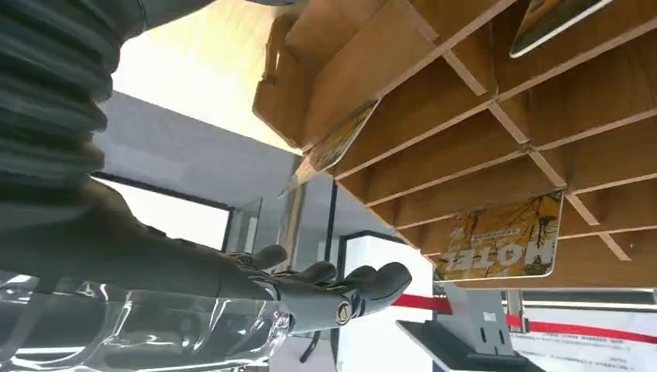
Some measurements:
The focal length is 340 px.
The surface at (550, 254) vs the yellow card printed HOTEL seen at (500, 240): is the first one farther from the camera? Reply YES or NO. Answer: NO
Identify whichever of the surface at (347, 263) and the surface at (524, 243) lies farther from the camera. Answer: The surface at (347, 263) lies farther out.
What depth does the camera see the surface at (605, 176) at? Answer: I'd say 0.124 metres.
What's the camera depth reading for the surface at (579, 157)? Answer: It's roughly 0.134 metres from the lens.
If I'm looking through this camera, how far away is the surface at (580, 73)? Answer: 0.120 metres, roughly.
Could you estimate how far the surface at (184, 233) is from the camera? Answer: Looks like 2.634 metres.
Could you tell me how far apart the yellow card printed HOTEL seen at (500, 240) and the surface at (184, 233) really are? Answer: Just about 2.787 metres.
